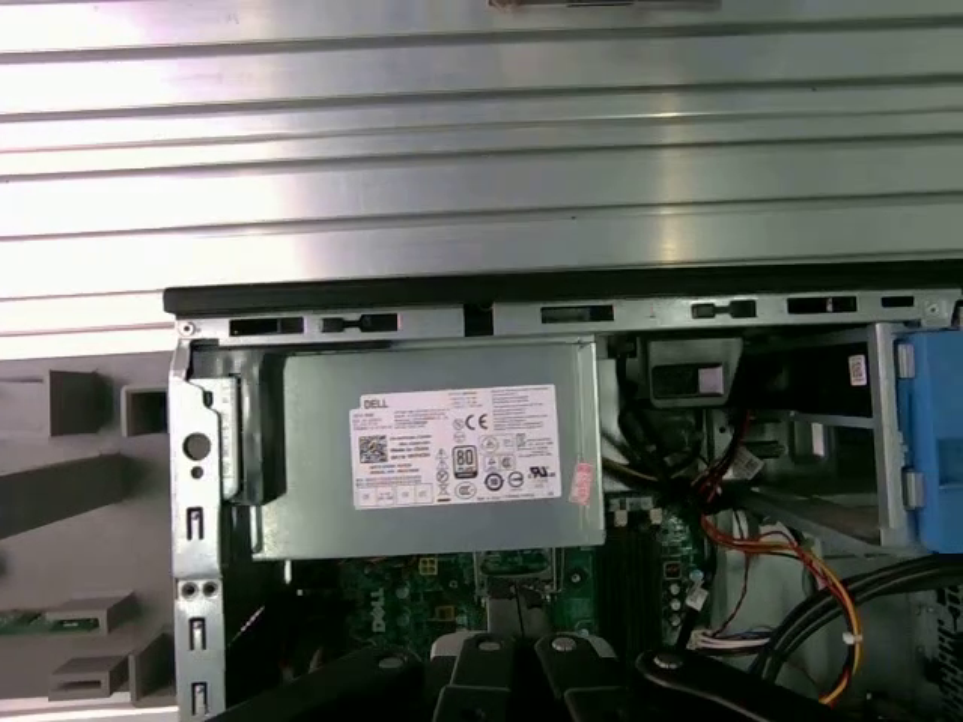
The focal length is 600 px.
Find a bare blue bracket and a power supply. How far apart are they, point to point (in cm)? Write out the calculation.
Bare blue bracket: at (933, 436), depth ~ 21.5 cm
Power supply: at (438, 442), depth ~ 22.3 cm
Difference across the image ~ 18.1 cm
Depth difference = 22.3 - 21.5 = 0.8 cm
Total distance = sqrt(difference across the image**2 + depth difference**2) = sqrt(18.1**2 + 0.8**2) = 18.1 cm
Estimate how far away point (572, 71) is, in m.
0.386
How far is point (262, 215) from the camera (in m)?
0.378
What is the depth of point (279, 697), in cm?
9.3
